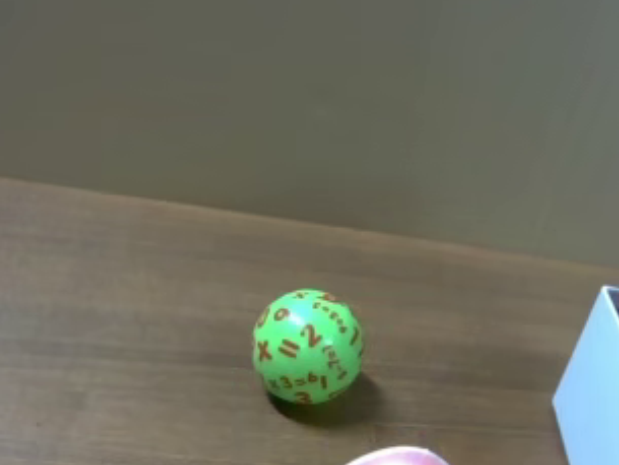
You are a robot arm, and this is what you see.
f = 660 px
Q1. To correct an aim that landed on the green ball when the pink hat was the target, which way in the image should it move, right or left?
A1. right

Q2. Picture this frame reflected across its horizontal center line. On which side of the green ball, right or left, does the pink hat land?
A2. right

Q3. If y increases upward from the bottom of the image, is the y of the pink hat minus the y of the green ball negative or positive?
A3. negative

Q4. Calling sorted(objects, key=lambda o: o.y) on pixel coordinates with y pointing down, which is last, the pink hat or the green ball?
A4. the pink hat

